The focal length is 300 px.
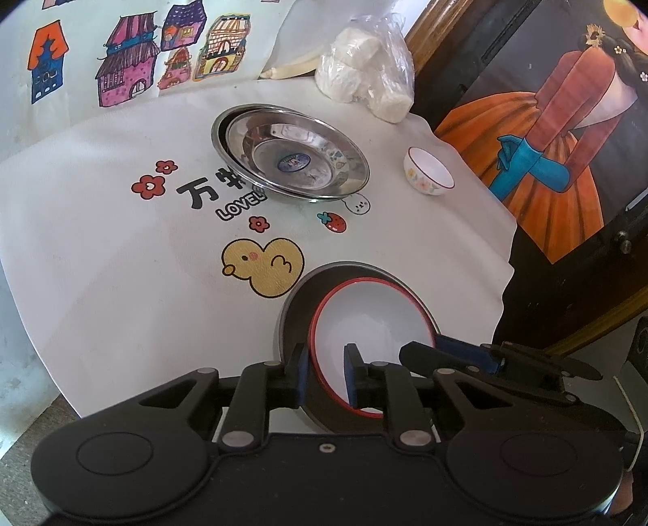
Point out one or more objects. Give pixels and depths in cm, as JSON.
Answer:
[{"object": "red-rimmed bowl", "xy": [373, 323], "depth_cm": 19.4}]

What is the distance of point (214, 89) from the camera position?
0.332 metres

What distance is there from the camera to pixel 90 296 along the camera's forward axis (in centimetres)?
15.9

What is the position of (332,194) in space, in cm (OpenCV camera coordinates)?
(0.5, -7.9, 27.4)

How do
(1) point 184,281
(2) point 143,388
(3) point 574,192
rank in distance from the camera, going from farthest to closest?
(3) point 574,192, (1) point 184,281, (2) point 143,388

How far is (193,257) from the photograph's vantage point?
0.698ft

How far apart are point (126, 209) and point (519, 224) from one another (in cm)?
101.4

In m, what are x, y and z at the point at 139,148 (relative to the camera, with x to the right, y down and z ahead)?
(-0.184, -0.129, 0.237)

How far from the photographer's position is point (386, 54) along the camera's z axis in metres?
0.402

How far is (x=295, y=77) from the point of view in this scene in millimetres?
446

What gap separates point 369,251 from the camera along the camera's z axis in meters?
0.304

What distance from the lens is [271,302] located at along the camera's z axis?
0.224 m

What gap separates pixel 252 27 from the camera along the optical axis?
303mm

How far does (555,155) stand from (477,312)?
0.697 m

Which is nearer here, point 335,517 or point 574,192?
point 335,517

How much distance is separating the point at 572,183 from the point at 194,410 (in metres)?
1.014

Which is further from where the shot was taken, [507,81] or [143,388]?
[507,81]

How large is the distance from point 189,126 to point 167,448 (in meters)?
0.330
